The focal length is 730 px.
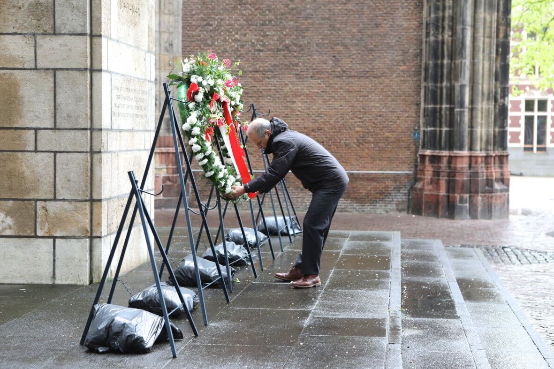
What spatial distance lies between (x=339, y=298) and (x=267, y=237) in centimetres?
354

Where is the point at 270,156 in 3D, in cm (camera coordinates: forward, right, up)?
(1681, -15, 65)

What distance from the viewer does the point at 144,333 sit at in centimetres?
525

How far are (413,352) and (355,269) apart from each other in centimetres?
322

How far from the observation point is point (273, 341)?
5.56m

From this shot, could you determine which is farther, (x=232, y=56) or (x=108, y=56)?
(x=232, y=56)

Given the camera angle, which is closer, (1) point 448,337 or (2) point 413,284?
(1) point 448,337

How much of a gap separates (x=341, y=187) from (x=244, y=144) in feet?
6.93

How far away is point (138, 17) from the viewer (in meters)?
8.51

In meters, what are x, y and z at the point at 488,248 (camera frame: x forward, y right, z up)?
(12.76, 3.69, -1.11)

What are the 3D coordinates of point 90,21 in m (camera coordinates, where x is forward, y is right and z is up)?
(7.53, -1.92, 1.68)

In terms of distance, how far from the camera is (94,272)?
7.66 meters

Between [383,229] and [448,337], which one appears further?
[383,229]

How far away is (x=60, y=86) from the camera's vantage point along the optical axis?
7537mm

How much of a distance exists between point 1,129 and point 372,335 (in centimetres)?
442

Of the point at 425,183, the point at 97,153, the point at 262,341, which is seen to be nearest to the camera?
the point at 262,341

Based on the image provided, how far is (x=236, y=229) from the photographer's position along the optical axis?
10.6 m

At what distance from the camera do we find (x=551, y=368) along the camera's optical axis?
5.47 metres

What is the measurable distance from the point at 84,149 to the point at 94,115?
37 centimetres

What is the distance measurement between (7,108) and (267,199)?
11401 millimetres

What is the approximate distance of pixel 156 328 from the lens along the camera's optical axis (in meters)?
5.40

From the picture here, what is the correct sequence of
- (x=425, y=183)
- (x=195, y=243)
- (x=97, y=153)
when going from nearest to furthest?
(x=97, y=153) → (x=195, y=243) → (x=425, y=183)

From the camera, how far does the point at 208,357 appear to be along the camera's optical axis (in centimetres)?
513
